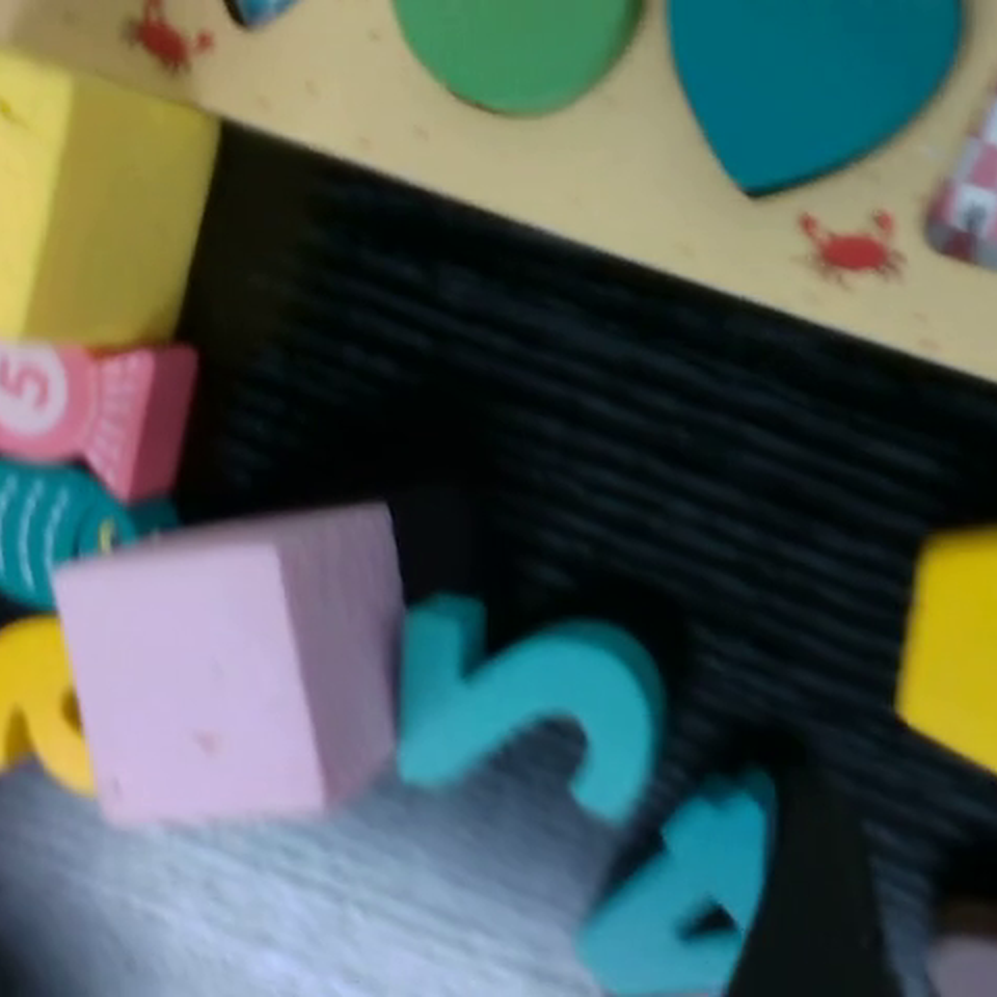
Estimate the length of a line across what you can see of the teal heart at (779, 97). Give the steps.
Physical size ≈ 2.5 cm
Edges: (688, 97), (931, 97)
Size in pixels = 931 − 688 = 243 px
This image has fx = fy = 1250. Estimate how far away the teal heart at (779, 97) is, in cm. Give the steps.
Distance from the camera = focal length × physical size / size in pixels = 1250 × 2.5 / 243 = 12.9 cm
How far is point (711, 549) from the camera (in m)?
0.156
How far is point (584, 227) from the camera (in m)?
0.144
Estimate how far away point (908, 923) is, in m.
0.159
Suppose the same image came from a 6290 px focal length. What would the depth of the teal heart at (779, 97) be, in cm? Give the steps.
Distance from the camera = focal length × physical size / size in pixels = 6290 × 2.5 / 243 = 64.7 cm
